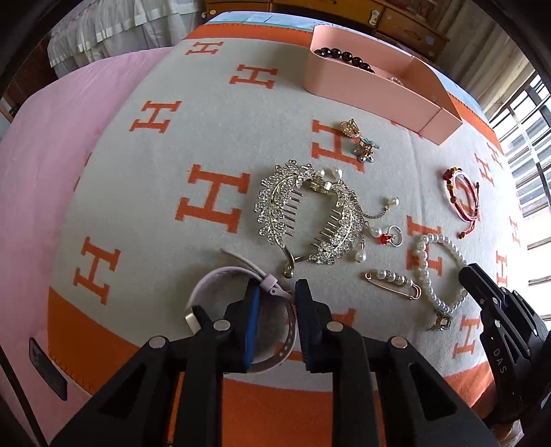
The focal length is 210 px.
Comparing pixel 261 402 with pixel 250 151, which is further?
pixel 250 151

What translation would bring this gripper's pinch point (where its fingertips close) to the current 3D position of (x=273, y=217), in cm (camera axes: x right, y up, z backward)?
(0.0, 4.5, -0.4)

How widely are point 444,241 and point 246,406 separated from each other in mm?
207

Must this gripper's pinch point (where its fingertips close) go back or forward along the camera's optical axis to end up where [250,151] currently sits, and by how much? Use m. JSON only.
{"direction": "forward", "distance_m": 0.022}

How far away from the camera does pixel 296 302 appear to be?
9.7 centimetres

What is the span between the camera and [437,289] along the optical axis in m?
0.136

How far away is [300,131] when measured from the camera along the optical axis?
0.162 meters

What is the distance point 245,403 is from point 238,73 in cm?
29.7

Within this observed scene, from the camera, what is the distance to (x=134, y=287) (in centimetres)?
12.1

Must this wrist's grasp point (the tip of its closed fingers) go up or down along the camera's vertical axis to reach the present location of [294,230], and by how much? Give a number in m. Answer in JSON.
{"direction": "up", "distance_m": 0.036}

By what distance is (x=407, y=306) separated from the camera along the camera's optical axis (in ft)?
0.430

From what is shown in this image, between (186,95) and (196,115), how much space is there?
38 mm

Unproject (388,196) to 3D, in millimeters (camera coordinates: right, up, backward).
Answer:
(93, 29, -153)

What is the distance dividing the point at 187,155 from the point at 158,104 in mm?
87

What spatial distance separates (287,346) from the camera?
0.390 feet

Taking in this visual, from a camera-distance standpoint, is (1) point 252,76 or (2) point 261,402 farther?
(1) point 252,76

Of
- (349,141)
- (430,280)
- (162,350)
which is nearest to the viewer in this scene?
(162,350)

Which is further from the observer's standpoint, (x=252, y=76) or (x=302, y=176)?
(x=252, y=76)

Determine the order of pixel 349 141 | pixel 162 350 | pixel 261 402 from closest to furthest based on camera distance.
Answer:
pixel 162 350 < pixel 261 402 < pixel 349 141

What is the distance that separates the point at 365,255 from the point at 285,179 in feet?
0.244

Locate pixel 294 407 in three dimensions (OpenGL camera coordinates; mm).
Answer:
(14, -120, -108)

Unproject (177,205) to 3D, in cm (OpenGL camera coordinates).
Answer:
(-6.8, 2.0, -13.8)

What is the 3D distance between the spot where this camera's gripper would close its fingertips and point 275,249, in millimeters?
25

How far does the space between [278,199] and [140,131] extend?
0.149 m

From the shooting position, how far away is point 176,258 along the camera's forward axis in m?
0.129

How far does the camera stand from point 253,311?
0.304 feet

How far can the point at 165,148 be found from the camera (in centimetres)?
14.9
